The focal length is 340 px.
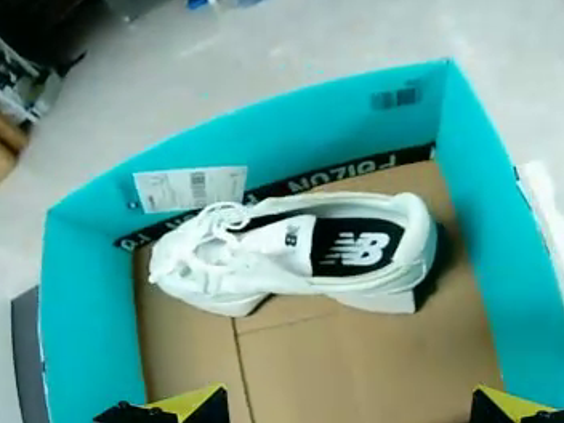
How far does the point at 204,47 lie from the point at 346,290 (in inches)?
83.17

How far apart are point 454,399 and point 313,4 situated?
2143mm

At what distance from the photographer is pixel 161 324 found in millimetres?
375

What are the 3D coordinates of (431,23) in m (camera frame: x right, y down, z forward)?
(0.711, -1.039, 1.477)

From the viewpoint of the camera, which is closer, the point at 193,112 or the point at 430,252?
the point at 430,252

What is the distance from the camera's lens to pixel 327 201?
0.270 m

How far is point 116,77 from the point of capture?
7.322ft

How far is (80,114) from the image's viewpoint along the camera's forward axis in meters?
2.235

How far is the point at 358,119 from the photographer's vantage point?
27.5cm

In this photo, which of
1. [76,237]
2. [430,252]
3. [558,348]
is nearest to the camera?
[558,348]

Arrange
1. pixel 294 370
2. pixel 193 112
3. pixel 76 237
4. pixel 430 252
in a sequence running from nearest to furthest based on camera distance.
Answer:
pixel 430 252
pixel 294 370
pixel 76 237
pixel 193 112

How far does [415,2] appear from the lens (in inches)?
62.39

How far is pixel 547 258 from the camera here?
0.143 meters

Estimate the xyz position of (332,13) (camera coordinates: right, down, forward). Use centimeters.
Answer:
(22.2, -115.6, 171.5)

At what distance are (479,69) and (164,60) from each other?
6.184 ft

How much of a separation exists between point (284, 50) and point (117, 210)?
159.7 centimetres

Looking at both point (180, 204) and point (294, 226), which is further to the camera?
point (180, 204)

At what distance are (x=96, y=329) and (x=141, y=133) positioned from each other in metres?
1.686

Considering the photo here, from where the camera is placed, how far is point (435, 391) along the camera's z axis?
253 millimetres

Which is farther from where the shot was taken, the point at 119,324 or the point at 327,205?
the point at 119,324

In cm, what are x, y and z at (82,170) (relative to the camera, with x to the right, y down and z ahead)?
(-129.2, -31.3, 191.0)

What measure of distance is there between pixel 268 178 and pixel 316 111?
101mm

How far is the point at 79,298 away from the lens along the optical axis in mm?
310
